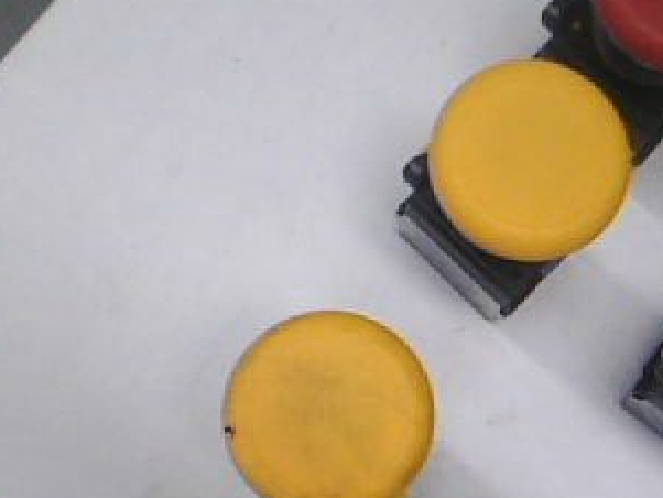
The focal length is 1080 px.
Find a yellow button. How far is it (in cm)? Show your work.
Location: (531, 148)
Edge pixels: (458, 89), (600, 231)
Size in the image = sqrt((600 - 458)^2 + (231 - 89)^2) = 201 px
Actual size ≈ 3.7 cm
Depth = focal length * actual size / size in the image = 1080 * 3.7 / 201 = 19.9 cm
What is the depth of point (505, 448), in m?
0.270
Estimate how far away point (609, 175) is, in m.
0.202
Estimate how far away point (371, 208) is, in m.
0.272
